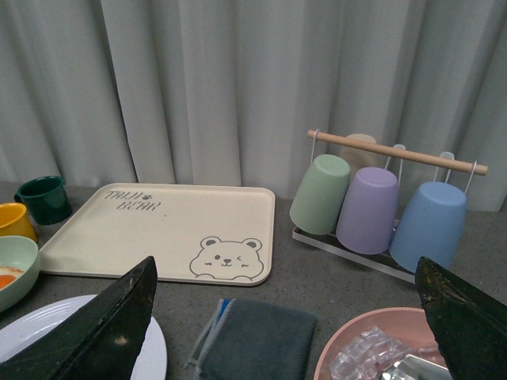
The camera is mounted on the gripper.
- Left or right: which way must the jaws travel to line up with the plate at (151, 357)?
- left
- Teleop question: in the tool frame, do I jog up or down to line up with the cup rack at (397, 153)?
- down
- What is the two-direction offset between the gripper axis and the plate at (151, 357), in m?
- left: 0.123 m / down: 0.267 m
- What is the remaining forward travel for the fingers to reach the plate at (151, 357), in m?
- 0.137 m
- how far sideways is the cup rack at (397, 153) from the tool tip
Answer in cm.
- right: 20.9 cm
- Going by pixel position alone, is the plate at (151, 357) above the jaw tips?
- no
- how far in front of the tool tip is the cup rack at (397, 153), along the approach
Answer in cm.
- 37.0 cm
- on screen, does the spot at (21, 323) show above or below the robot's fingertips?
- below
